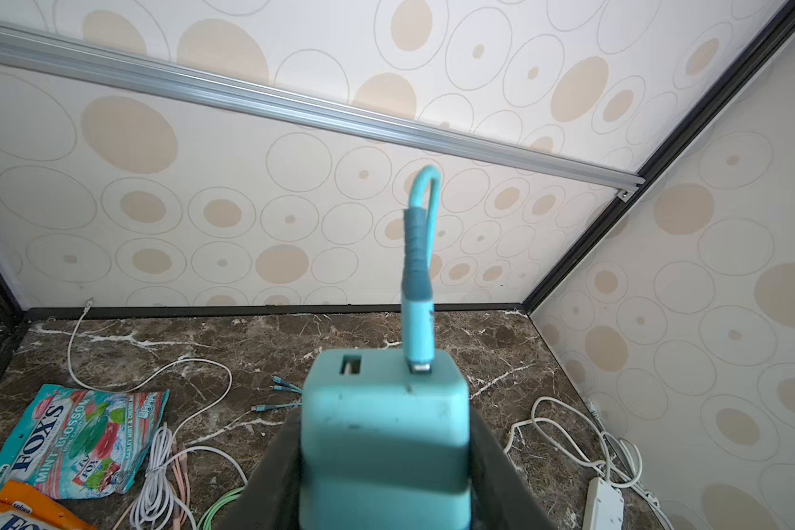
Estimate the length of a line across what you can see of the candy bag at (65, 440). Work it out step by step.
Real size ≈ 14.8 cm
Edges: (60, 386), (71, 498)
Apparent size = √((71 - 60)² + (498 - 386)²) = 113 px
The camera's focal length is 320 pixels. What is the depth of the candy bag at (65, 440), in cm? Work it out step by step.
Distance from the camera = focal length × real size / apparent size = 320 × 14.8 / 113 = 41.9 cm
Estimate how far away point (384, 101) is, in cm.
48.6
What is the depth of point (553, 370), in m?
0.826
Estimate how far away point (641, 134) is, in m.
0.667
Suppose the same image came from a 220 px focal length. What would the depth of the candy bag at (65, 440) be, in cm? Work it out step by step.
Distance from the camera = focal length × real size / apparent size = 220 × 14.8 / 113 = 28.8 cm
